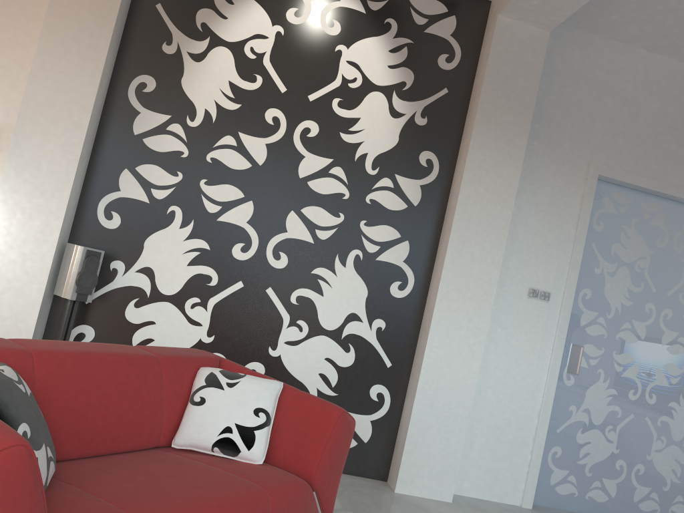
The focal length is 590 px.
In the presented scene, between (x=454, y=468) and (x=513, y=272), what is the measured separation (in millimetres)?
1418

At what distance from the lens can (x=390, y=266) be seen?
4119mm

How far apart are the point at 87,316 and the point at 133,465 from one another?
1.84 m

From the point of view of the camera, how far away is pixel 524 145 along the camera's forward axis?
4.10 m

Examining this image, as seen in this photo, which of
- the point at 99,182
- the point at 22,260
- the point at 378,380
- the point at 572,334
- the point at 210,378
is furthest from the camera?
the point at 572,334

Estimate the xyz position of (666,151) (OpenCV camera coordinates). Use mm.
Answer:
(2465, -800, 4502)

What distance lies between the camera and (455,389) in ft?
13.0

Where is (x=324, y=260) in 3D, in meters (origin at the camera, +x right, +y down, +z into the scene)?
(-0.12, 0.03, 4.04)

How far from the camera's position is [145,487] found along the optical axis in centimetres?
197

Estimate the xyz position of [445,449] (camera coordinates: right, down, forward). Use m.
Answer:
(0.69, 1.28, 3.93)

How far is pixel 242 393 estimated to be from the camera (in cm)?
263

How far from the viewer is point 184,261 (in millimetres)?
3887

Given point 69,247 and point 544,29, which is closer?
point 69,247

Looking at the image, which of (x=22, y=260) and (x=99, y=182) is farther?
(x=99, y=182)

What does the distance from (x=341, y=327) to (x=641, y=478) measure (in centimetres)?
260

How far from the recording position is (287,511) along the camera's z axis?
228cm

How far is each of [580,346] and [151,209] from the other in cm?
323

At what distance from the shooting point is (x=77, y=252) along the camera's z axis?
3.55 m

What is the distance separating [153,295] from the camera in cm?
385

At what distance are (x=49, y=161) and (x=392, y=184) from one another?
2197 millimetres

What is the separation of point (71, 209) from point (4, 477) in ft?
8.79

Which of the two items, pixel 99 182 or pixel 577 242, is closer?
pixel 99 182

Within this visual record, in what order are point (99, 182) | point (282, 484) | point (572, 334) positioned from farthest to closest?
point (572, 334) > point (99, 182) > point (282, 484)
